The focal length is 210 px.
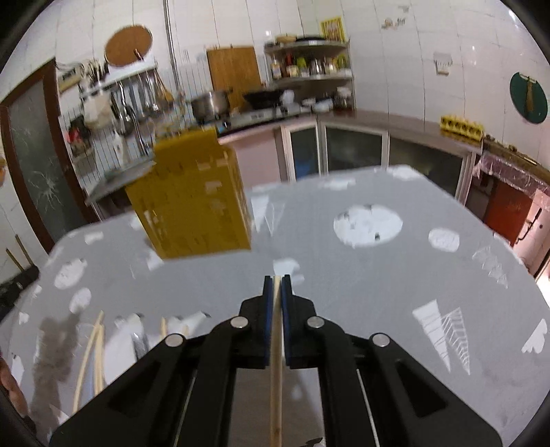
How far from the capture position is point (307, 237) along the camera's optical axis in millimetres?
299

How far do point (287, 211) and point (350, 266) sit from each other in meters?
0.152

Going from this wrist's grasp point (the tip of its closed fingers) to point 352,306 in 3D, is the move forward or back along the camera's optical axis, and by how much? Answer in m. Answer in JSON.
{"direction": "forward", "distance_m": 0.070}

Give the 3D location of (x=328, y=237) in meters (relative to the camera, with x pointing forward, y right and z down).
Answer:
(0.293, 0.075, 0.016)

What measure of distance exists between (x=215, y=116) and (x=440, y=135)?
128.9cm

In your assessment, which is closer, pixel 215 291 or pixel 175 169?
pixel 215 291

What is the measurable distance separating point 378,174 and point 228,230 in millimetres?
351

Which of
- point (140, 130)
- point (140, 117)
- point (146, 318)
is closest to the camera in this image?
point (146, 318)

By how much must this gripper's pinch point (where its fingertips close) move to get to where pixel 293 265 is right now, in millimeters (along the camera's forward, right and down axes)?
(130, 20, 13)

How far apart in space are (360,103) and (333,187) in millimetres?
1664

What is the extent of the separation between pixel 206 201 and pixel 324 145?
1.376m

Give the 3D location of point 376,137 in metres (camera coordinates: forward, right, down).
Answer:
(1.071, 0.593, -0.523)

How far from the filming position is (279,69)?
1.505 metres

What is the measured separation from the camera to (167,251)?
0.296 metres

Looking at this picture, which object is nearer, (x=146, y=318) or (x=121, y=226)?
(x=146, y=318)

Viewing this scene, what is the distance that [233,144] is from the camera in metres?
1.145

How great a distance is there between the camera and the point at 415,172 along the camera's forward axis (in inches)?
16.68

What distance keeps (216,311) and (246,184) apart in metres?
1.171

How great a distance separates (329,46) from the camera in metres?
1.289

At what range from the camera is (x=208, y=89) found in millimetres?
1338

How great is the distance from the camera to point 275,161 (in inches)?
54.73

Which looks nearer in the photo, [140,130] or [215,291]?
[215,291]

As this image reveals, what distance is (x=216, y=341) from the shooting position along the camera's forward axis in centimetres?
6.2

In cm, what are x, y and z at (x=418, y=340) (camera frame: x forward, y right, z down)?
(14.7, 13.7, 11.0)

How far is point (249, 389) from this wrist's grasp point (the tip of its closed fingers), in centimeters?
11.0

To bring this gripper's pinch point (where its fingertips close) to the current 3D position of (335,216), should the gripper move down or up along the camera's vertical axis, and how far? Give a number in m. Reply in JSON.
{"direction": "up", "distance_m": 0.052}

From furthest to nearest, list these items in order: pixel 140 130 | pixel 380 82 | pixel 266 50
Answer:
pixel 266 50, pixel 380 82, pixel 140 130
